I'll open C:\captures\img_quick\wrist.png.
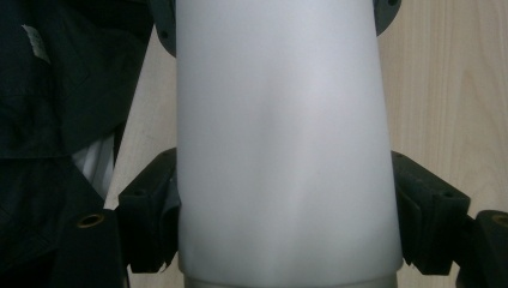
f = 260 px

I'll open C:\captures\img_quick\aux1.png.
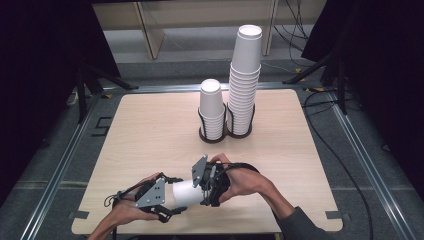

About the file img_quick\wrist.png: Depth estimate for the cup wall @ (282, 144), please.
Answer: around 6.5 cm
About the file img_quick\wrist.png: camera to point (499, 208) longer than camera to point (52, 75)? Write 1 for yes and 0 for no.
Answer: 0
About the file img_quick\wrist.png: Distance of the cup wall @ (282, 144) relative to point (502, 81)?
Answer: around 24.6 cm
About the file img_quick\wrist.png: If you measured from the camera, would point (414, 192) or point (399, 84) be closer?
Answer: point (414, 192)
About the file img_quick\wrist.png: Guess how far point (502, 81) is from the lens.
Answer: around 20.9 cm
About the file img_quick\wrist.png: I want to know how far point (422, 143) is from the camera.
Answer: around 19.2 cm
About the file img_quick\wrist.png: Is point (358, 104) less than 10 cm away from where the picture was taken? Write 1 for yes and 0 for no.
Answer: 1
